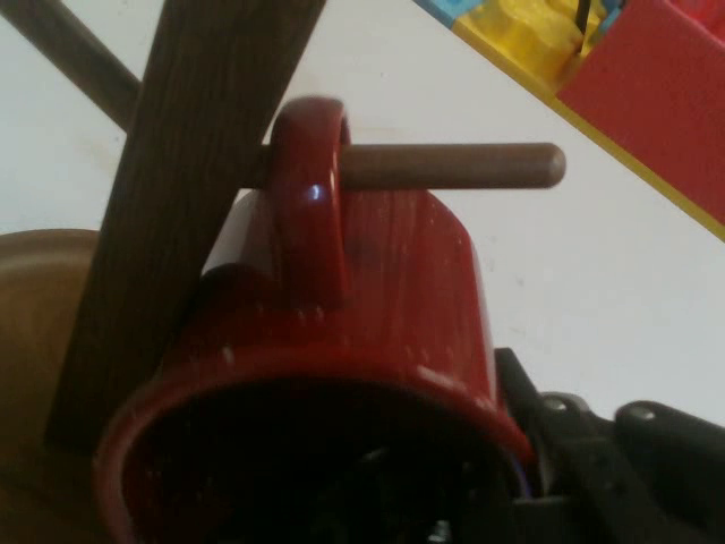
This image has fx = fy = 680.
**What's the depth to the round peg at 483,166? (Unit: metres)**
I'd say 0.134 metres.

**Work out how far the spot at pixel 706,417 is from the camera's viewpoint. (Unit: metres)**
Looks like 0.392 metres.

**the camera and the spot at pixel 313,363 more than 0.2 metres apart? (yes/no)**
no

**Which of these is closer to the viewer: the spot at pixel 105,183 or the spot at pixel 101,358?**
It looks like the spot at pixel 101,358 is nearer.

**what depth is the spot at pixel 265,364 at
(Unit: metres)**
Its depth is about 0.119 metres.

**From the camera, how far is the spot at pixel 674,362? (Unit: metres)**
The depth is 0.413 metres.

**I want to know how far the round peg at 483,166 is from the spot at pixel 105,183. (Unit: metres)**
0.222 metres or so.

